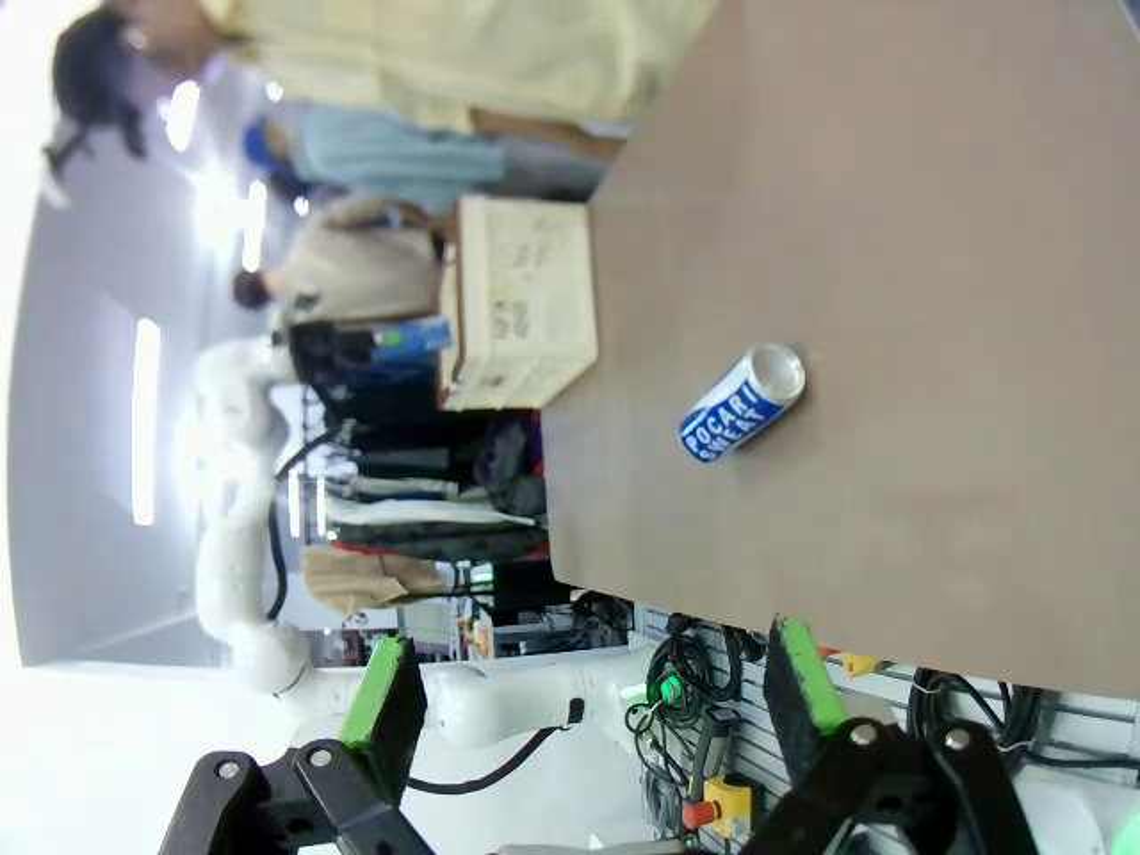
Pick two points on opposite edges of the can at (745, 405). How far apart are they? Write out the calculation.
Real size ≈ 5.3 cm
Opposite edges: (720, 380), (766, 427)
Apparent size = √((766 - 720)² + (427 - 380)²) = 66 px
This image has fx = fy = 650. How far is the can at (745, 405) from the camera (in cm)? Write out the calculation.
Depth = focal length · real size / apparent size = 650 · 5.3 / 66 = 52.2 cm
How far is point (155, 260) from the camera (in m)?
2.904
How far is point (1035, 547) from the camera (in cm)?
27.7
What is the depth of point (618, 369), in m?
0.885
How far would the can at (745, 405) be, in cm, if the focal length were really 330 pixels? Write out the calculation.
Depth = focal length · real size / apparent size = 330 · 5.3 / 66 = 26.5 cm
